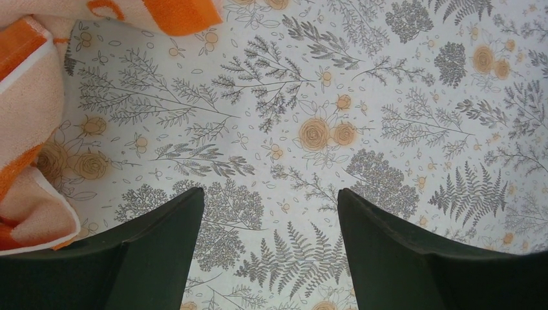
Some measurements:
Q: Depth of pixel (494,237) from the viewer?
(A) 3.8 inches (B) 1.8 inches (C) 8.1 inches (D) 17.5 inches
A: D
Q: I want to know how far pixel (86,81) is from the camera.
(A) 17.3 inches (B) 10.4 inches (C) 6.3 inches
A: B
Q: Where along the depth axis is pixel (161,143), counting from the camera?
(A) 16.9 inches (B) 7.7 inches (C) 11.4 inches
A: C
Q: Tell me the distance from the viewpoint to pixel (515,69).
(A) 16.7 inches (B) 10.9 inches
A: A
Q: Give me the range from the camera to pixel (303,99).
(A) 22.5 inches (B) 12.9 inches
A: B
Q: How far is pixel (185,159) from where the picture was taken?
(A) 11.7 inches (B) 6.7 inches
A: A
